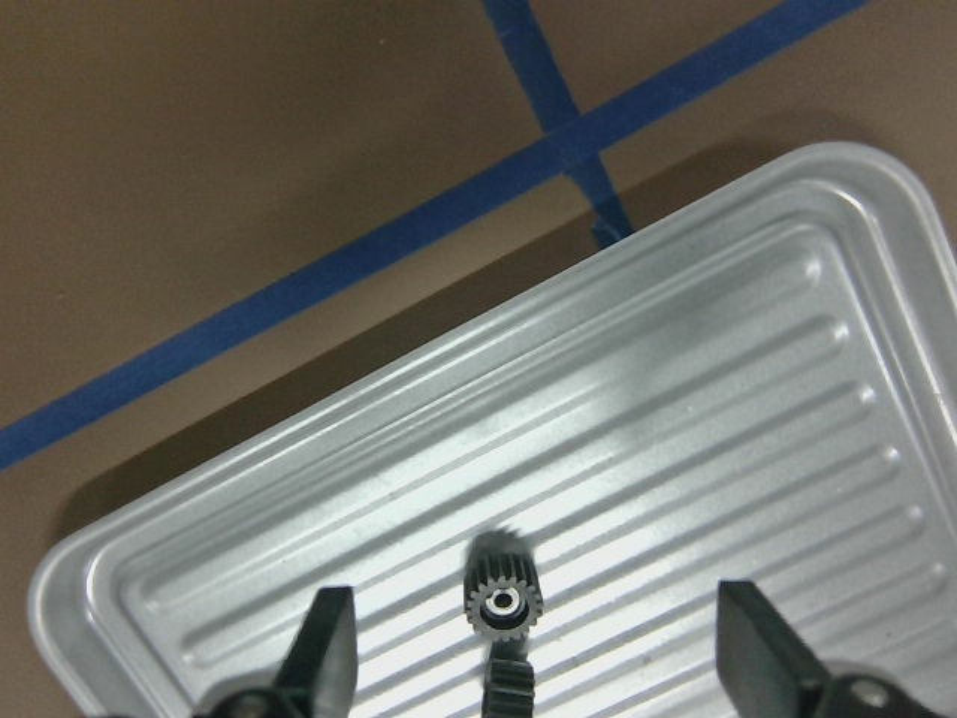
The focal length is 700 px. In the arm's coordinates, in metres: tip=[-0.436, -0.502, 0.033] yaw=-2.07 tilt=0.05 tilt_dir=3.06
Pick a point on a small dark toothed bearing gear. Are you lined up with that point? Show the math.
Small dark toothed bearing gear: at (503, 594)
Spot straight below the gripper: (520, 541)
Error right in the picture ≈ -0.006 m
Error up in the picture ≈ -0.014 m
Picture right, in the arm's axes = (cos(yaw), sin(yaw)) = (cos(-2.07), sin(-2.07)) = (-0.479, -0.878)
Picture up, in the arm's axes = (-sin(yaw), cos(yaw)) = (0.878, -0.479)
Move = error right × picture right + error up × picture up = -0.006 × (-0.479, -0.878) + (-0.014) × (0.878, -0.479) = (-0.009, 0.012) m
New position = tip + move = (-0.436, -0.502) + (-0.009, 0.012) = (-0.445, -0.490) m
Length of the move = √((-0.009)² + 0.012²) = 0.015 m
Lined up (within 0.02 m)? 0.015 < 0.02, so yes
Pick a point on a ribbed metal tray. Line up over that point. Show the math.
Ribbed metal tray: at (715, 403)
Spot straight below the gripper: (520, 541)
Error right in the picture ≈ 0.053 m
Error up in the picture ≈ 0.038 m
Picture right, in the arm's axes = (cos(yaw), sin(yaw)) = (cos(-2.07), sin(-2.07)) = (-0.479, -0.878)
Picture up, in the arm's axes = (-sin(yaw), cos(yaw)) = (0.878, -0.479)
Move = error right × picture right + error up × picture up = 0.053 × (-0.479, -0.878) + 0.038 × (0.878, -0.479) = (0.008, -0.065) m
New position = tip + move = (-0.436, -0.502) + (0.008, -0.065) = (-0.428, -0.567) m
Length of the move = √(0.008² + (-0.065)²) = 0.065 m
Already lined up (within 0.02 m)? 0.065 ≥ 0.02, so no
